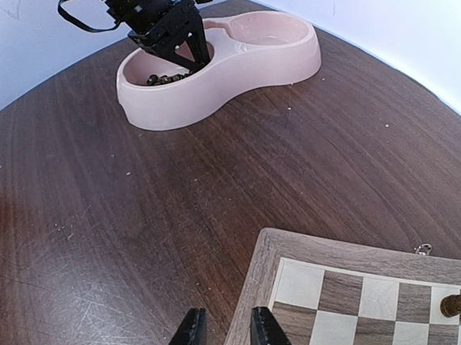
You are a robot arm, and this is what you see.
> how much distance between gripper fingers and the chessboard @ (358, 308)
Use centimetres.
about 12.0 centimeters
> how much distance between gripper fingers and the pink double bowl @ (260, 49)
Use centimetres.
about 30.6 centimeters
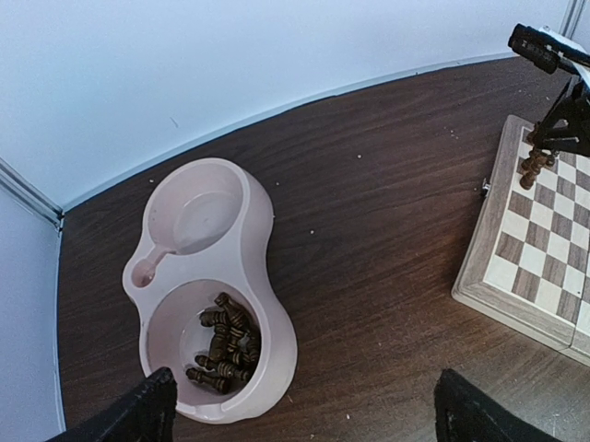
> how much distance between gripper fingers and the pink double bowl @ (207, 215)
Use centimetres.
about 31.2 centimeters
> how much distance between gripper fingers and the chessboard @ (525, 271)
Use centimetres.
about 28.2 centimeters
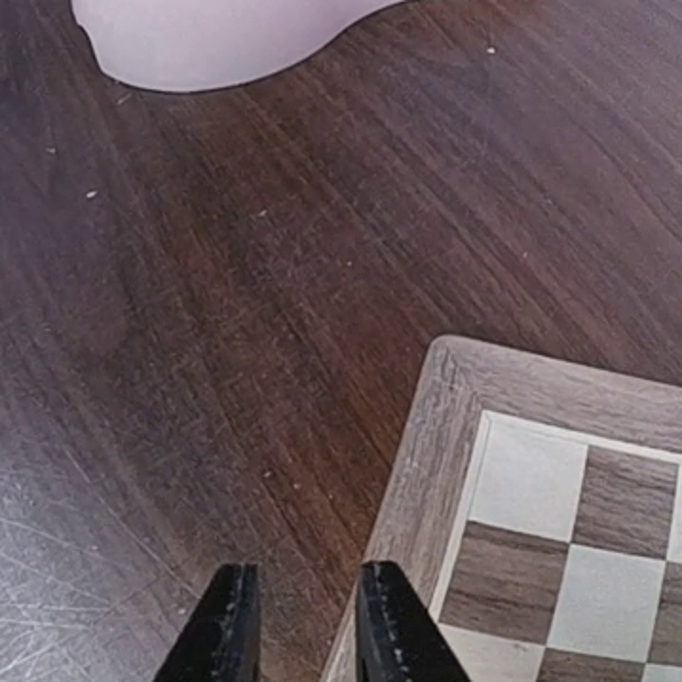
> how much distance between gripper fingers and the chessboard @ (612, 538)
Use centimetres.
about 10.9 centimeters
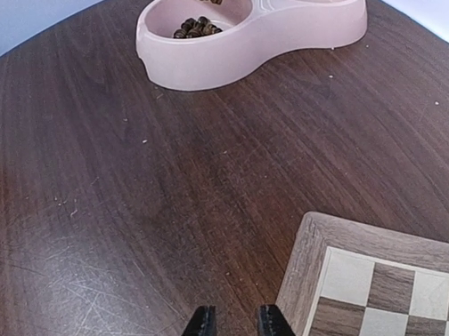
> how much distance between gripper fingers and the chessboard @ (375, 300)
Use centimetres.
about 11.4 centimeters
